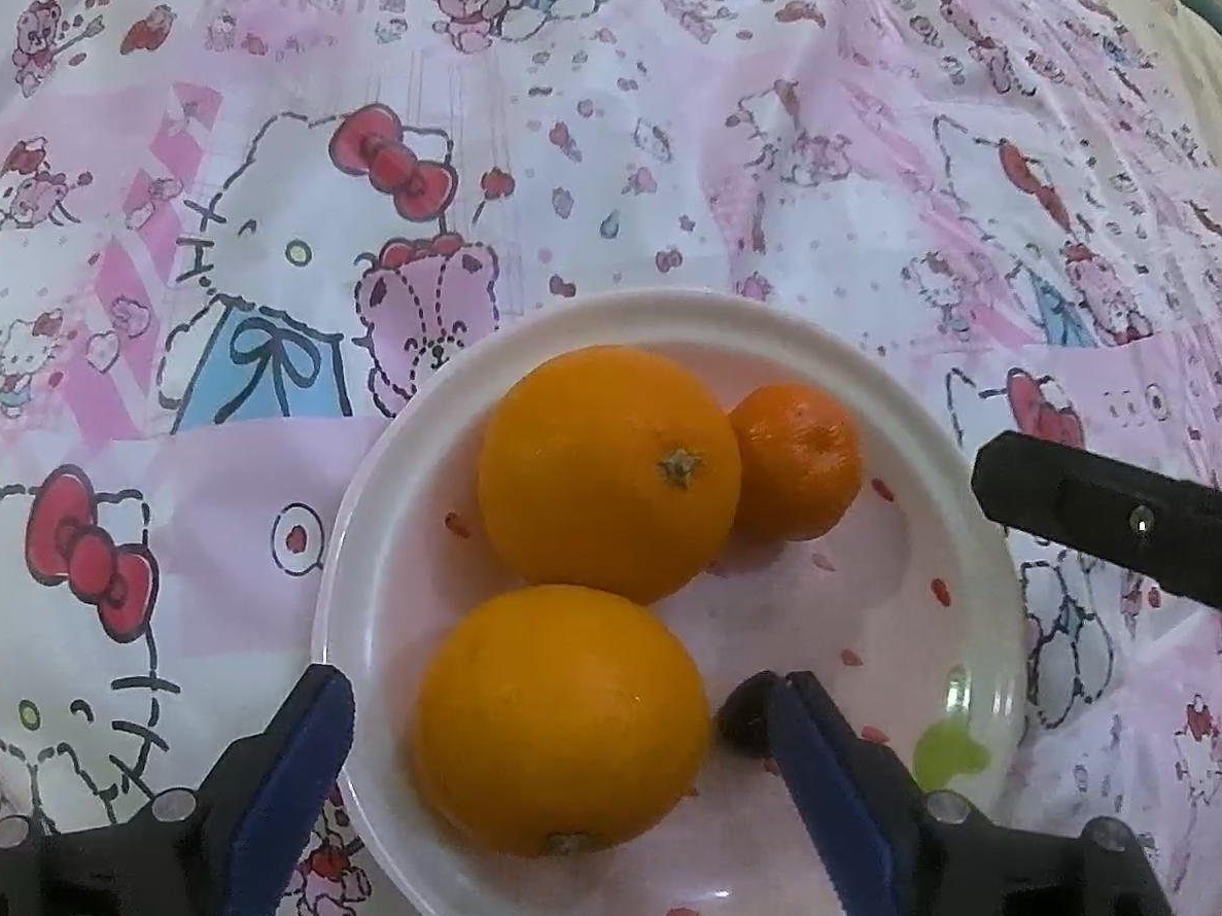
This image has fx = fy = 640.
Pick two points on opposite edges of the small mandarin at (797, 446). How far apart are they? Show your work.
Physical size ~ 4.3 cm
Opposite edges: (794, 381), (802, 541)
Apparent size = sqrt((802 - 794)**2 + (541 - 381)**2) = 160 px
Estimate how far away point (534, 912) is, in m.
0.129
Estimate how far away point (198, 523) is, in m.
0.146
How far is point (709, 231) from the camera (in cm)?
19.5
